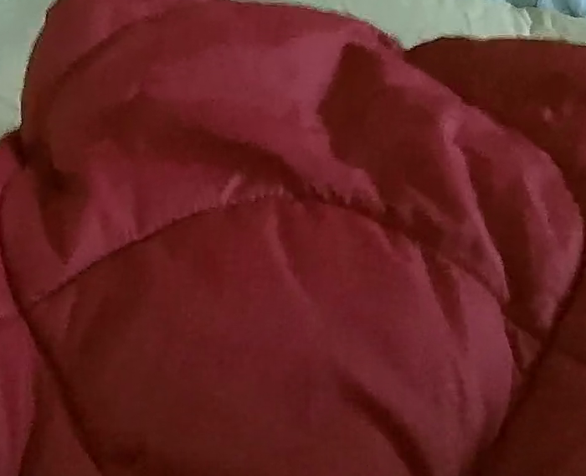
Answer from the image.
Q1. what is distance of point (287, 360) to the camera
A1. approximately 127 mm

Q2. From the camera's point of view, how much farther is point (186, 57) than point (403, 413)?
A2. approximately 60 mm

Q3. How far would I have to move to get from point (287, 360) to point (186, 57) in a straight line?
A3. approximately 117 mm

